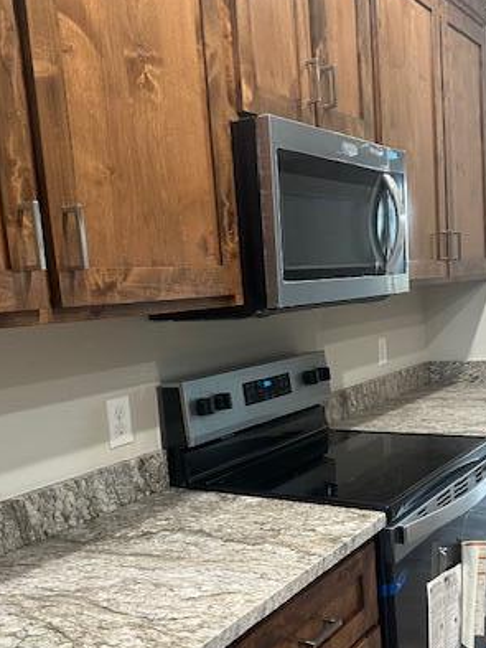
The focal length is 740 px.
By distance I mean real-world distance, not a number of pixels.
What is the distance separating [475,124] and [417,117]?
24.2 inches

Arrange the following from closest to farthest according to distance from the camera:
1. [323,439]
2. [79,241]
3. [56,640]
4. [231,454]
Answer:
[56,640] → [79,241] → [231,454] → [323,439]

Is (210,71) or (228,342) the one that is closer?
(210,71)

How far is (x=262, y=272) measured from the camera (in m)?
1.60

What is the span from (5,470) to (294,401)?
0.97 metres

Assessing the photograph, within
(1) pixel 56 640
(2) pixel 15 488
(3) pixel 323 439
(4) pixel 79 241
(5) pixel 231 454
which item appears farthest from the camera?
(3) pixel 323 439

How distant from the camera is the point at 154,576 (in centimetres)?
123

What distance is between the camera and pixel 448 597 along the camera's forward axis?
5.64 ft

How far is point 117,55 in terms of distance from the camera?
1323mm

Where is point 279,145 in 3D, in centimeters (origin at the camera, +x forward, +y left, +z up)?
(162, -8, 37)

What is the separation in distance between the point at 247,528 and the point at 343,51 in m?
1.28

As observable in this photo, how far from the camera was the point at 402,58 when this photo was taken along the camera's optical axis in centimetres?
241

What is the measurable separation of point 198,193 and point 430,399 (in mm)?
1668

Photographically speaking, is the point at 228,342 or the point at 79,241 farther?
the point at 228,342

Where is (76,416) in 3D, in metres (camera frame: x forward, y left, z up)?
(1.61, 0.36, -0.20)

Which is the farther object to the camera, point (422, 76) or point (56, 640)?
point (422, 76)

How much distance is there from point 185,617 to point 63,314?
51cm

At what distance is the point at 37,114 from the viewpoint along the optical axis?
45.8 inches

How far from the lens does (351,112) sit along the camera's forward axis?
2.05 metres

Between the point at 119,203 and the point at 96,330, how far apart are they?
451mm

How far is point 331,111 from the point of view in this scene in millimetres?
1947

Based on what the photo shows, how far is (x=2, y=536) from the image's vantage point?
1399mm

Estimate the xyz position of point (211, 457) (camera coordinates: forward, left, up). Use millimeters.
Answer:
(1849, 79, -337)
